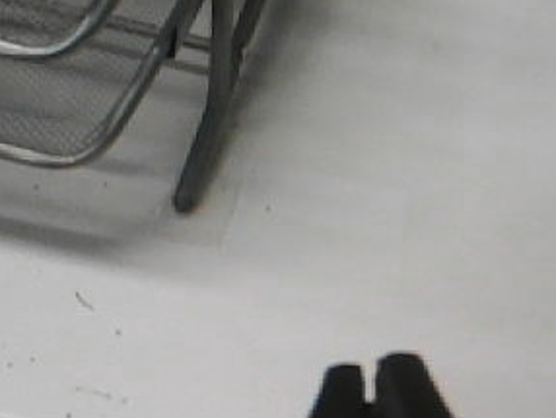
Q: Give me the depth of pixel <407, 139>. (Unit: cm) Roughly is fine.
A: 46
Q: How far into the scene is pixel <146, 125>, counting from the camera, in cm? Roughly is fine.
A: 46
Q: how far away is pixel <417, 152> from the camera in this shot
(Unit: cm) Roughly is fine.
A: 45
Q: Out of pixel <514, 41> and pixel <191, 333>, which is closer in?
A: pixel <191, 333>
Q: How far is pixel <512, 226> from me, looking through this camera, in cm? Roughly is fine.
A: 43
